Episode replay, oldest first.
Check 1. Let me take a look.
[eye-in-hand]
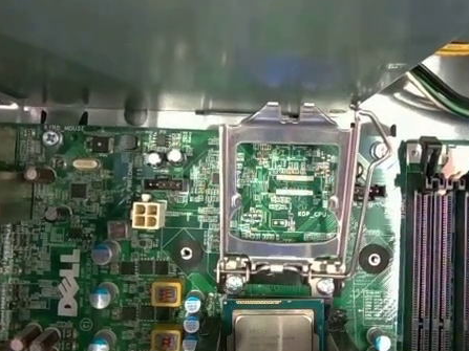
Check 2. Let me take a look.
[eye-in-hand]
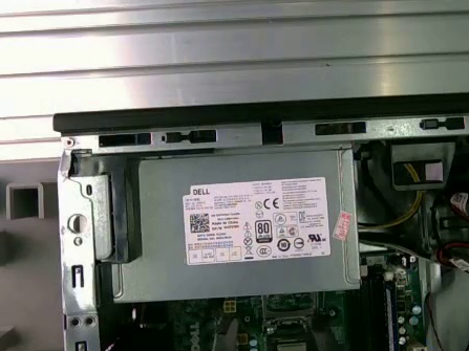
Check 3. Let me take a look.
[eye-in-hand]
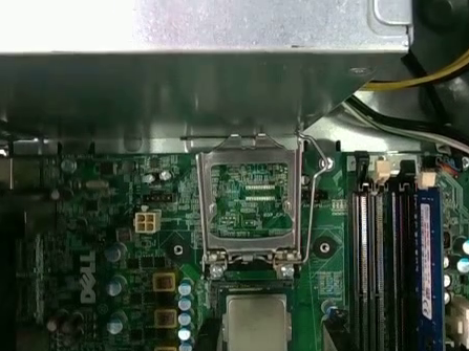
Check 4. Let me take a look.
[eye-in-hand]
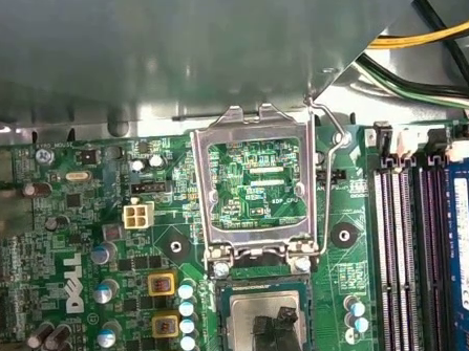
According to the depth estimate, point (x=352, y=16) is 7.7 cm from the camera.
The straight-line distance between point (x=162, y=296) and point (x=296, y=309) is 5.9 cm.
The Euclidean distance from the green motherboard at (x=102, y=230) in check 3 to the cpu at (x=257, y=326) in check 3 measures 9.2 cm.
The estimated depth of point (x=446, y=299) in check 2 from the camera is 37.5 cm.
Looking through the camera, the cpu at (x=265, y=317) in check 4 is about 17.4 cm away.
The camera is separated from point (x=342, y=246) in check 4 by 18.5 cm.
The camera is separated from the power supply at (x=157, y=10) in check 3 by 7.3 cm.
